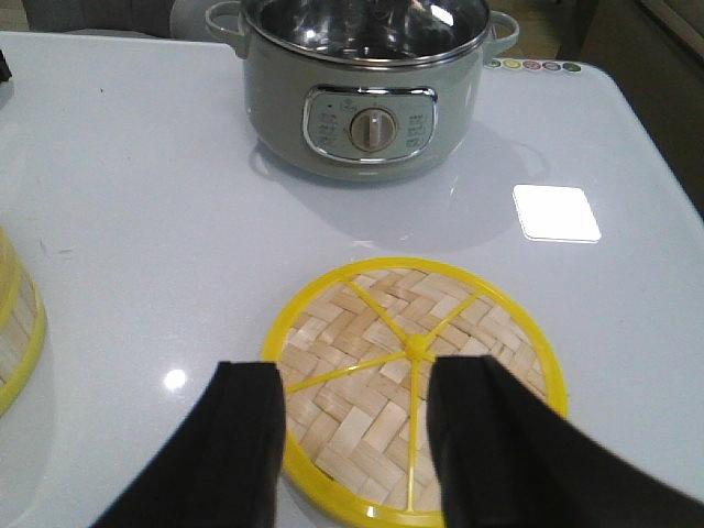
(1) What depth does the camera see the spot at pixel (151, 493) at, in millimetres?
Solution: 76 millimetres
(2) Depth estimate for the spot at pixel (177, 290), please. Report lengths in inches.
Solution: 17.8 inches
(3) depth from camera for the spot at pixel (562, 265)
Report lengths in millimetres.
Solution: 499 millimetres
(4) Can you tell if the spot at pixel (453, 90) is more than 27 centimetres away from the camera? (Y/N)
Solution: Y
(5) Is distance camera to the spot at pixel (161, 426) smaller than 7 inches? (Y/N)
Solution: N
